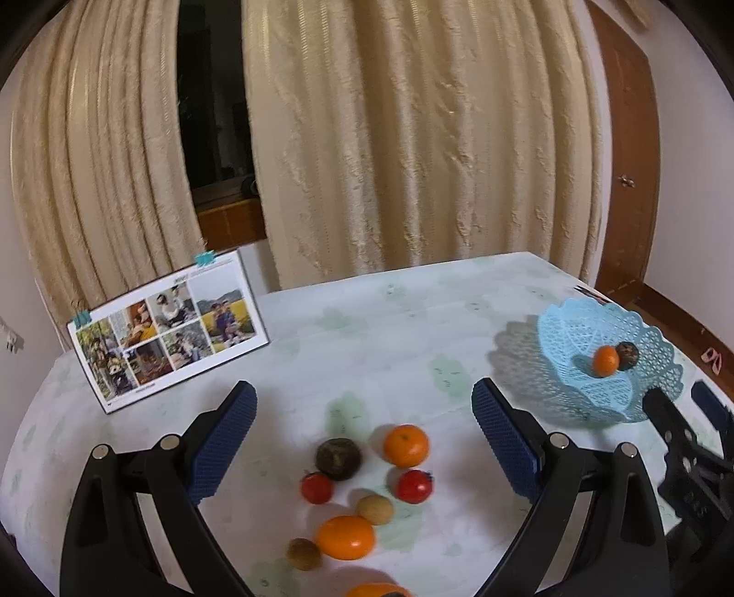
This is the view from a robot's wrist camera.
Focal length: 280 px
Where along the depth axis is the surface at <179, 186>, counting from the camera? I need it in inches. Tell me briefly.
Maybe 20.0 in.
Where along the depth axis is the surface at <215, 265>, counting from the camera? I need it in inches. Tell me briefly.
Maybe 13.5 in.
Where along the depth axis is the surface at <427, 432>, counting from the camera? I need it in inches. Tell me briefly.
Maybe 9.7 in.
